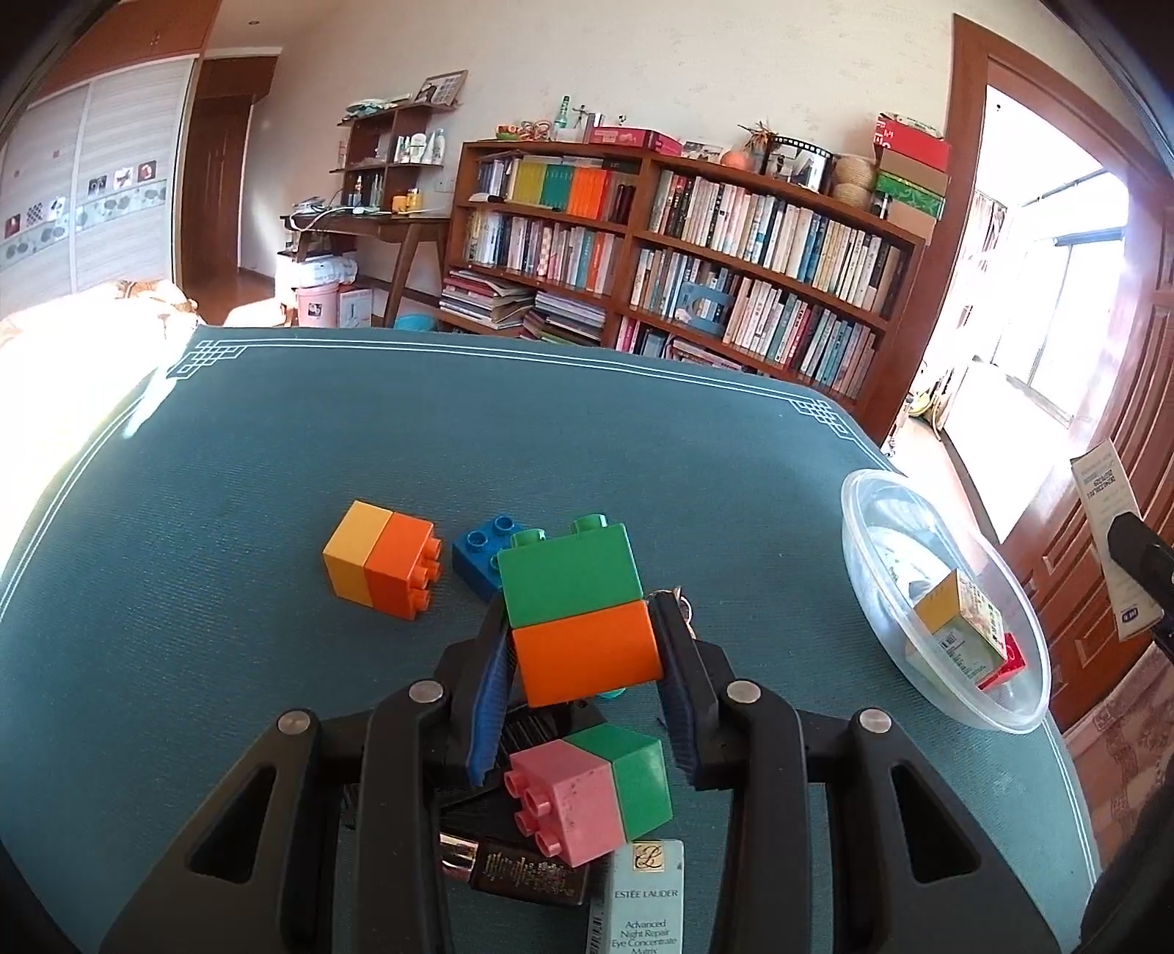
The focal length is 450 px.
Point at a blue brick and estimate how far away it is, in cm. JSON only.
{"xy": [478, 555], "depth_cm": 19.0}
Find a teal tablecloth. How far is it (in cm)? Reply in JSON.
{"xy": [367, 441], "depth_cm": 26.7}
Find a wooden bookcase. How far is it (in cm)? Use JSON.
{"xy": [698, 235], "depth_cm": 114.8}
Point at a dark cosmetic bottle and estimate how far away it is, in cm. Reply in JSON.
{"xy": [525, 874], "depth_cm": 9.8}
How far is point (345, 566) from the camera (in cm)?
16.0
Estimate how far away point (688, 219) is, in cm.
113.8
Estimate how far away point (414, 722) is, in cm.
7.0
